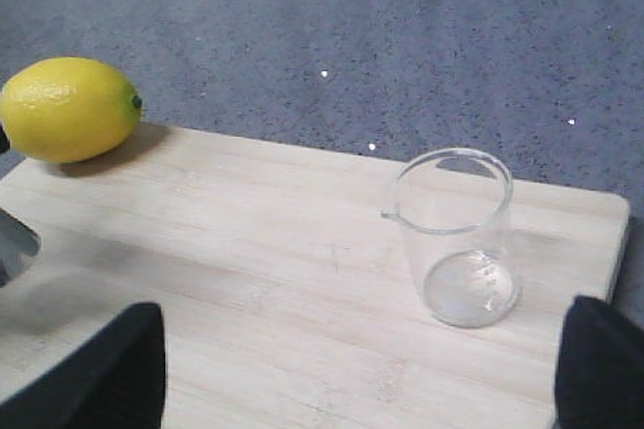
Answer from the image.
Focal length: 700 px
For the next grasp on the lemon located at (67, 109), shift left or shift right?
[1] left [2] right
1
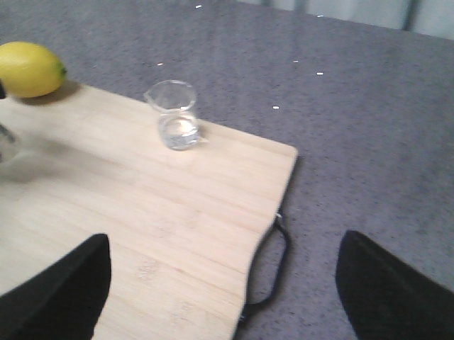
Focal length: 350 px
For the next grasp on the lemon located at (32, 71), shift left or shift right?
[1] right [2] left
2
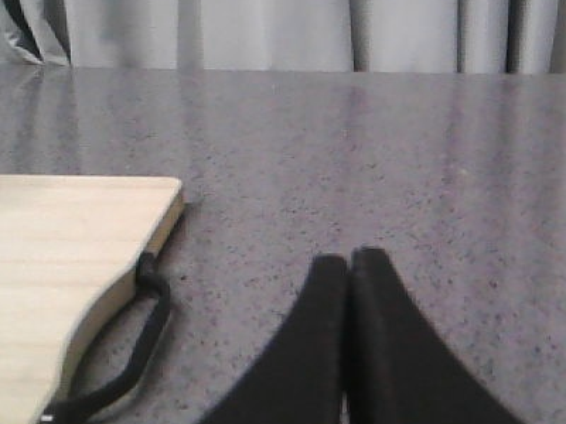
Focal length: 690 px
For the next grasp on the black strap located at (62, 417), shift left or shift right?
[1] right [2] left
2
